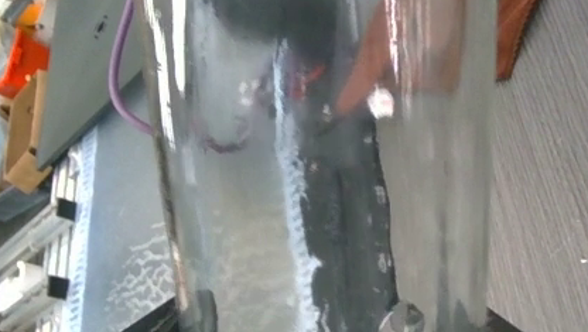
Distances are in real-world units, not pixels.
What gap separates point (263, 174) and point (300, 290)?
19mm

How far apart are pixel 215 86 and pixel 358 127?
0.021 metres

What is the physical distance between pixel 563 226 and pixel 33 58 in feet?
10.493

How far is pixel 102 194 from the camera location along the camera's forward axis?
32.32 inches

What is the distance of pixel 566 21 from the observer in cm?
40.9

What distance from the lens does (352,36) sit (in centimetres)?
8.7

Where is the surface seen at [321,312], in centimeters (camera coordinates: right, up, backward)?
(0.4, -2.3, -9.4)

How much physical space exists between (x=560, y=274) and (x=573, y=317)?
1.05 inches

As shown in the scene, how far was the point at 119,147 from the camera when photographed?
83.0cm

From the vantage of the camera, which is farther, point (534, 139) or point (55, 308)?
point (55, 308)

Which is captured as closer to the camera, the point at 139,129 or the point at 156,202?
the point at 156,202

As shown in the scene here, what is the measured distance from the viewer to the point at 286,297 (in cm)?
9.4

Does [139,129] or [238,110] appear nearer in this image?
[238,110]

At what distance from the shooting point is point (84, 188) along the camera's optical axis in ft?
2.839

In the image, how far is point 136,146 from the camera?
0.796m

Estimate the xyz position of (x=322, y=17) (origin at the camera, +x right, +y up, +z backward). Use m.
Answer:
(0.004, 0.020, -0.087)

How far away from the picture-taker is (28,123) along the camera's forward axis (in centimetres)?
301.4

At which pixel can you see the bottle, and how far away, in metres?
[310, 168], 0.090 metres
